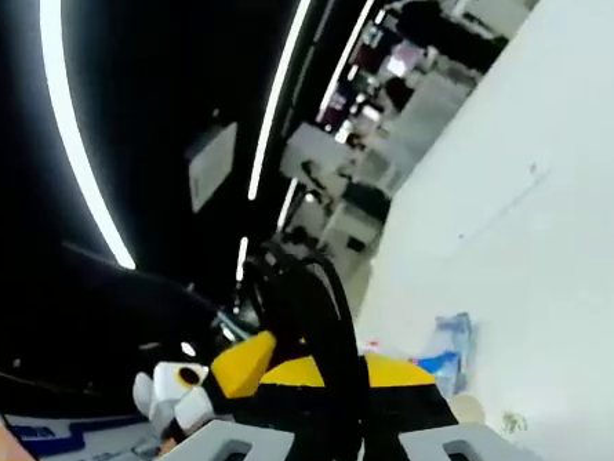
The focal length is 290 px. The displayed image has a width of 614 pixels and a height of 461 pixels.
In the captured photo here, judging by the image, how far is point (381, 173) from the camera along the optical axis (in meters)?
2.92

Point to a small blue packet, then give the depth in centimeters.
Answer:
[449,349], 36.1 centimeters

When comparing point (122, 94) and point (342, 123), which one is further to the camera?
point (342, 123)

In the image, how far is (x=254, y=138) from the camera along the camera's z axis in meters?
4.33

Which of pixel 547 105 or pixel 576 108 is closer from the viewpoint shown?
pixel 576 108

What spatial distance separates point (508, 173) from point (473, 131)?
0.29 m

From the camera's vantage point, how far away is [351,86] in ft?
11.27

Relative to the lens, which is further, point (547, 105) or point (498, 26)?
point (498, 26)

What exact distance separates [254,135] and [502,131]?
164.73 inches

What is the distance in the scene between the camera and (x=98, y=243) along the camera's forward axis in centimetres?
234.5

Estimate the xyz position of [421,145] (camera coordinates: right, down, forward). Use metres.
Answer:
(0.462, -0.348, 1.094)

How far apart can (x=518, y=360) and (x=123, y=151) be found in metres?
2.93

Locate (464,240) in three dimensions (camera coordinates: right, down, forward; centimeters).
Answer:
(29.2, 2.1, 49.1)

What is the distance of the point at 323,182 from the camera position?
150.78 inches

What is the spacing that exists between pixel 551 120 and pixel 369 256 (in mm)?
4182

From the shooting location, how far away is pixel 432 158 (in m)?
0.94

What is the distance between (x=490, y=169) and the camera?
49.5 centimetres

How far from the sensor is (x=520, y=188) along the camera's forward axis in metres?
0.37
